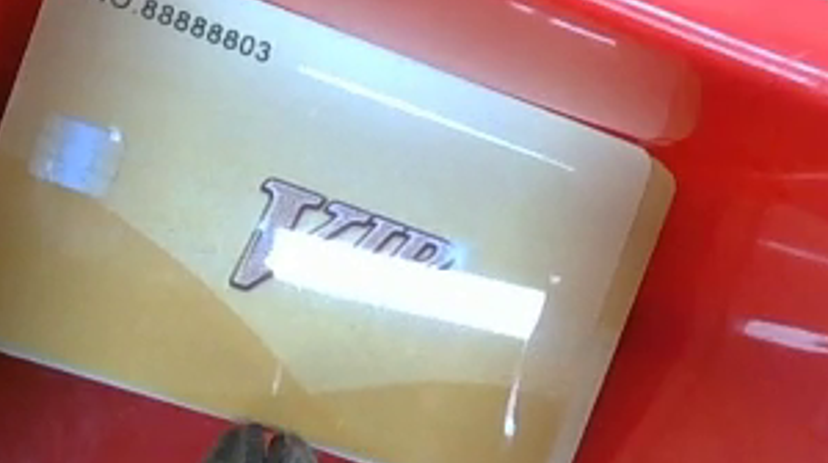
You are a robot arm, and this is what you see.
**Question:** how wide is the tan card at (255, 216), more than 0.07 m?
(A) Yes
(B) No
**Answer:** B

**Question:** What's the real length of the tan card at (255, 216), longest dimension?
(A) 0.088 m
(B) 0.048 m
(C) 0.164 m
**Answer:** A

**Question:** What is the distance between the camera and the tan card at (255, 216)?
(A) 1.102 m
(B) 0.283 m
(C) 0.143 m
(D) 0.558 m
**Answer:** C

